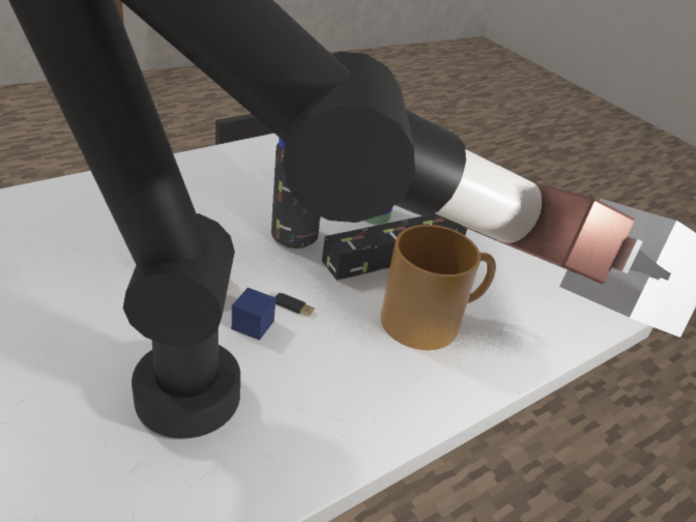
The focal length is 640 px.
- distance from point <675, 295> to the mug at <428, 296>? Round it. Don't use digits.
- Twenty-three centimetres.
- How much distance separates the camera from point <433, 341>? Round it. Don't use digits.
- Sixty-nine centimetres.
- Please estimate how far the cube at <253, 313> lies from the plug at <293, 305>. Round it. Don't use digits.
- Seven centimetres.
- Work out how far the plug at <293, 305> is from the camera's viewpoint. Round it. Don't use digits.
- Seventy-two centimetres.
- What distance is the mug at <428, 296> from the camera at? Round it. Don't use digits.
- Sixty-five centimetres.
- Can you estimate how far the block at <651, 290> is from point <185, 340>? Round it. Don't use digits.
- Thirty-five centimetres.
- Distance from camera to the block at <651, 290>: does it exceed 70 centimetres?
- Nope.
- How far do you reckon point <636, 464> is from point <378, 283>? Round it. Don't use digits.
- One hundred twenty-seven centimetres.
